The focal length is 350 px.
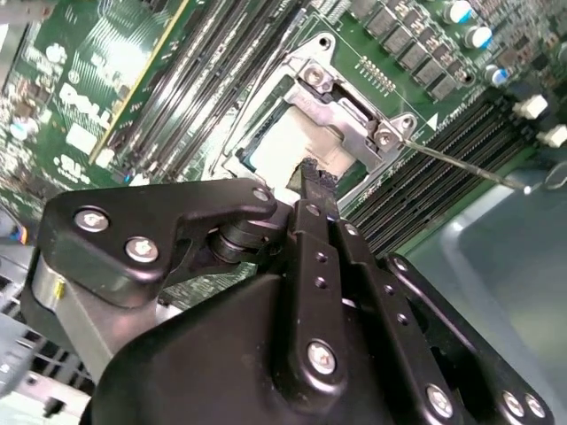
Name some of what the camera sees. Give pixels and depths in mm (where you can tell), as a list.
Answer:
- thin steel locking lever (461, 163)
- cpu cover (345, 116): 160 mm

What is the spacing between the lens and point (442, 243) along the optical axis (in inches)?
7.82

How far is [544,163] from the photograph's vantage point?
0.17 meters

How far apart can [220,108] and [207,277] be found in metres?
0.11

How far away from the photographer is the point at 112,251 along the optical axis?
0.217 ft

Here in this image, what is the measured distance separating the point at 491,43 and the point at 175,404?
181mm

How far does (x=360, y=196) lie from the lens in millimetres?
193

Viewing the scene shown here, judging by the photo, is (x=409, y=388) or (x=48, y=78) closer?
(x=409, y=388)

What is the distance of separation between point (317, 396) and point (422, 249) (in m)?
0.17

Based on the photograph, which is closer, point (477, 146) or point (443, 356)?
point (443, 356)

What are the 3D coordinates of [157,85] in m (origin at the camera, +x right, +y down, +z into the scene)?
(-0.058, -0.059, 0.164)

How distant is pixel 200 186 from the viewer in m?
0.10

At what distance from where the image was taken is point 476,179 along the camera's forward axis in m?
0.18

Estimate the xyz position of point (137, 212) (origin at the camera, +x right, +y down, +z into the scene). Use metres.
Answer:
(-0.033, 0.000, 0.079)

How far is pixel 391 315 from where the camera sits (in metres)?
0.08

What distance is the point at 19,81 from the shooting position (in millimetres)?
169

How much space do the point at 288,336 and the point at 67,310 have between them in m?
0.04
